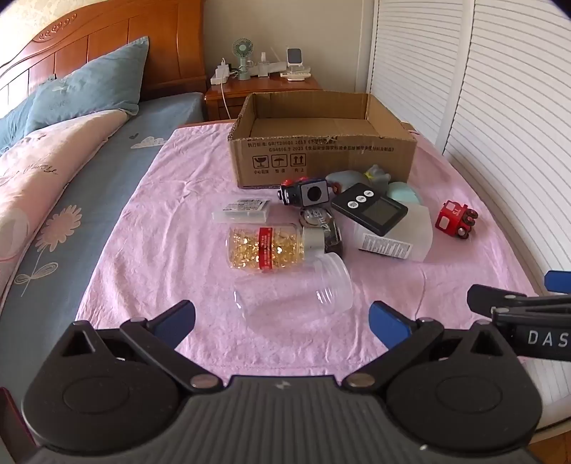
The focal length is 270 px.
How far would I have to move to get from the surface at (283,392) to the surface at (247,402) in a straight line in millimetres? A rough figure will do.
Answer: 9mm
How far would I have to move to get from the surface at (379,137) to the surface at (155,30) in a straight line in millimetres? A rough figure will do.
Answer: 1210mm
How far would I have to move to get from the surface at (105,281) to the surface at (466,188) in a straight line in millimetres? A rough figure will do.
Answer: 544mm
